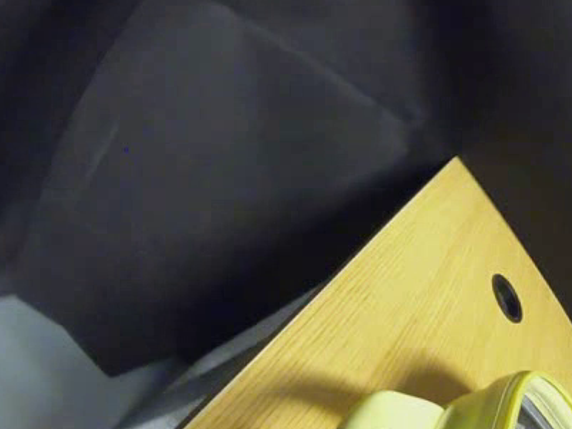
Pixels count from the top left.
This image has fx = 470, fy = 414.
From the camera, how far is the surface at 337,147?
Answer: That's 21.8 in.
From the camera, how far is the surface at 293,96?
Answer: That's 20.2 in.
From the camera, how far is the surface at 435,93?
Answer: That's 19.8 in.
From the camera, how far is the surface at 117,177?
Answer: That's 21.8 in.
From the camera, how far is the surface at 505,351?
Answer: That's 14.1 in.
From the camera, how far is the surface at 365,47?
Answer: That's 18.9 in.
